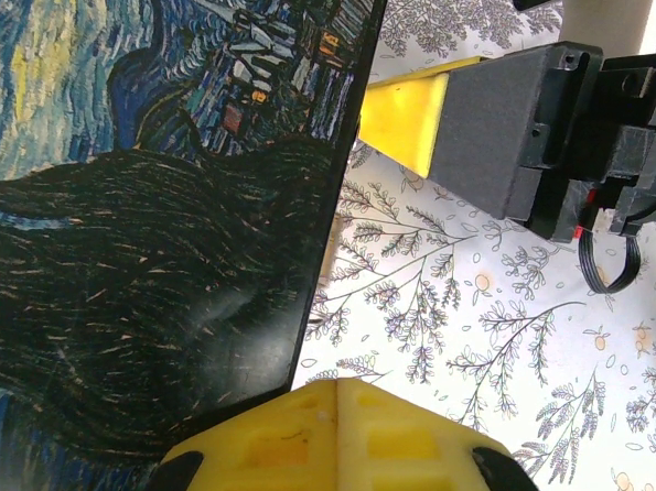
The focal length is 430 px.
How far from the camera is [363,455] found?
6.2cm

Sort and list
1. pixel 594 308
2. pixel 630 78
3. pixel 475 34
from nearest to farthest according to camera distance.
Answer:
pixel 630 78, pixel 594 308, pixel 475 34

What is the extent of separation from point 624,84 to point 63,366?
0.173 metres

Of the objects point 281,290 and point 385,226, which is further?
point 385,226

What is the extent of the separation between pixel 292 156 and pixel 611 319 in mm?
251

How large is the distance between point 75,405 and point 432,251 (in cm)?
18.0

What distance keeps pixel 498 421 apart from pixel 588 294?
106 mm

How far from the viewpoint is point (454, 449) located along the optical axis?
0.206 ft

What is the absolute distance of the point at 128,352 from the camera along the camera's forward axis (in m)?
0.081

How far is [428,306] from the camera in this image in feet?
0.705

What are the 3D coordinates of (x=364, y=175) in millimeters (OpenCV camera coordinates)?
(19, -36, 222)

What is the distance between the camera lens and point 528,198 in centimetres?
15.6

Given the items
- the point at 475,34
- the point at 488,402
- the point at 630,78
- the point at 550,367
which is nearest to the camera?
the point at 630,78

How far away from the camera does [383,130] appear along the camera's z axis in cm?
15.2

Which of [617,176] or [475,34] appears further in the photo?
[475,34]

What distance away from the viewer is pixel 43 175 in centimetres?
7.9

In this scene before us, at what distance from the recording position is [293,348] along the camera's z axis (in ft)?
0.323

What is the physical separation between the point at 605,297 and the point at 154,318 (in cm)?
27.7

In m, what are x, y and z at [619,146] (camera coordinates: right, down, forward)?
(0.091, -0.031, 0.132)

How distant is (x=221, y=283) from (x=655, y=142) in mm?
139

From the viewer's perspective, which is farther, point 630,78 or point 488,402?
point 488,402

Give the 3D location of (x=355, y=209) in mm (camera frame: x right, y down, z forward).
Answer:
(14, -18, 214)

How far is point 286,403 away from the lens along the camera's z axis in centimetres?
8.0
